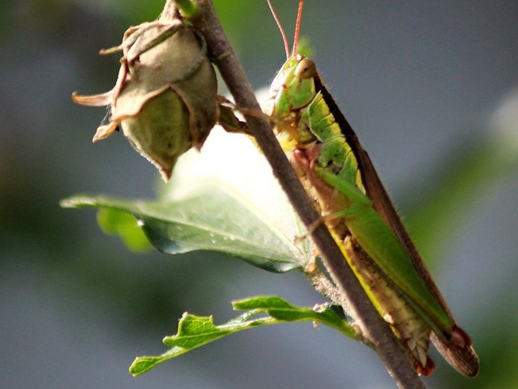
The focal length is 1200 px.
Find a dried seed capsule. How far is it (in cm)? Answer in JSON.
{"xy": [160, 93], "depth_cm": 13.7}
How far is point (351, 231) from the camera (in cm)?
21.3
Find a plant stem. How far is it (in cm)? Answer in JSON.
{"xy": [291, 186], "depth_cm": 14.6}
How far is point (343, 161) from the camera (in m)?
0.222
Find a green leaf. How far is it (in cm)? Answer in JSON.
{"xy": [221, 207], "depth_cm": 17.9}
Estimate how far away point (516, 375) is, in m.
0.262
